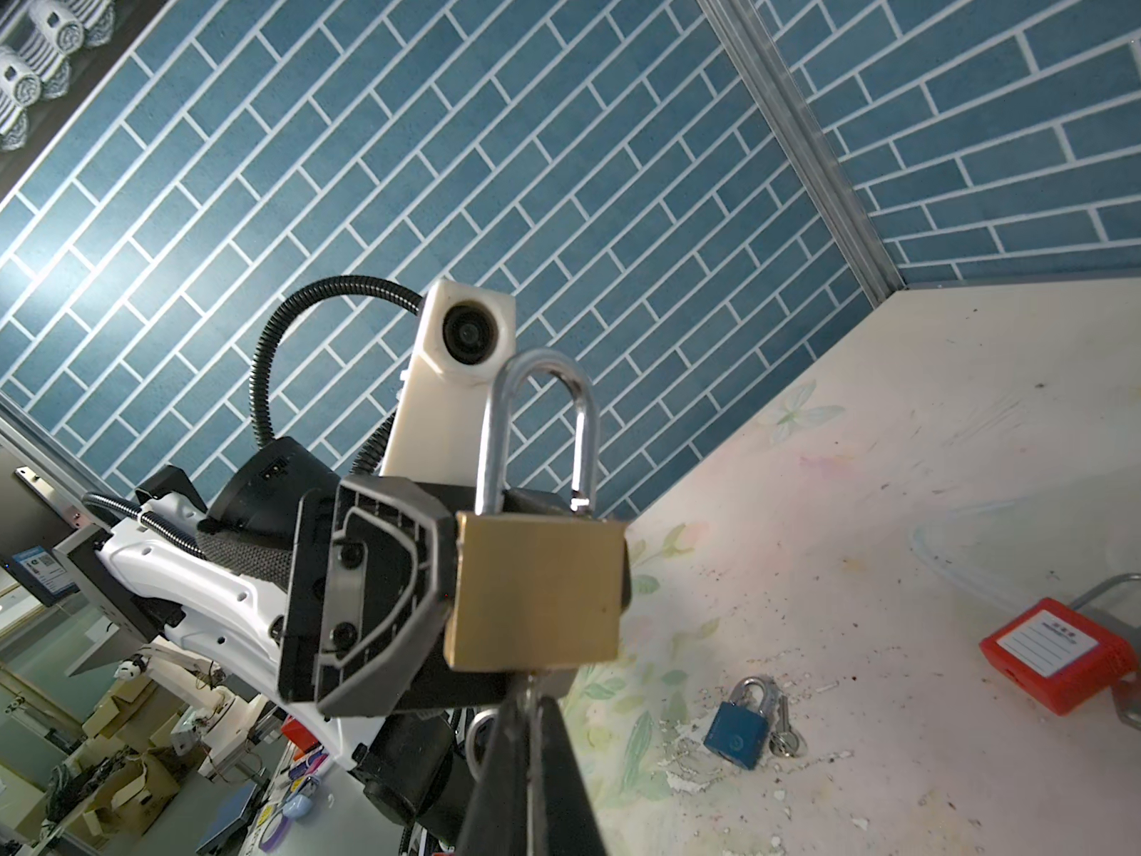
Give me the depth of the blue padlock at <737, 732>. Measure in inches. Number only.
14.0
